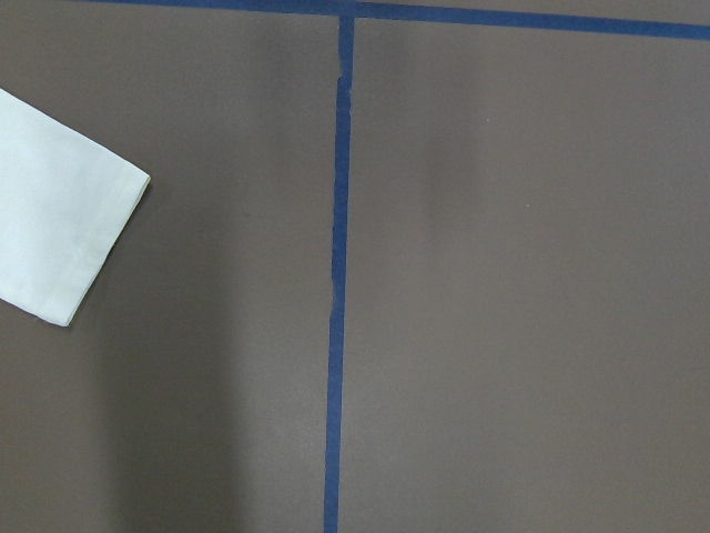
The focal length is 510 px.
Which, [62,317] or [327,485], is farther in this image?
[327,485]

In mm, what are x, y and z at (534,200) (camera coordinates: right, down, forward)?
(124, -45, 358)

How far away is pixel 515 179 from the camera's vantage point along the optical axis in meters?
0.36

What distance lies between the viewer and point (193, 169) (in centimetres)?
34.0

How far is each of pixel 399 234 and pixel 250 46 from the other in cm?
15.9

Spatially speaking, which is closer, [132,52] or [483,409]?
[132,52]

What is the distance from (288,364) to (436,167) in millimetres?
169

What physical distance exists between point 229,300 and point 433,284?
0.459 feet

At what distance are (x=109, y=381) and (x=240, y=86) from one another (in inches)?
8.47

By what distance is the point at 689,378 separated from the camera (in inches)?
14.72

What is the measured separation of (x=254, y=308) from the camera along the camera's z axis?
0.35m

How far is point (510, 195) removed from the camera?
35.6cm

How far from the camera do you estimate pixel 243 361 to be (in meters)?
0.35

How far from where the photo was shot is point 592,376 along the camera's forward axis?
1.209 feet

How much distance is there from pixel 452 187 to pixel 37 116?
0.28 metres

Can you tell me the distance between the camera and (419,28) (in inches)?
13.55

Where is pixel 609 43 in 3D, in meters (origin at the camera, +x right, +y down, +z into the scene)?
(0.175, -0.153, 0.354)

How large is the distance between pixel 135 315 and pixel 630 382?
13.80 inches

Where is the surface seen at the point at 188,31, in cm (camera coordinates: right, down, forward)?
(-11.0, -15.2, 33.4)

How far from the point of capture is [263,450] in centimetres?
35.4
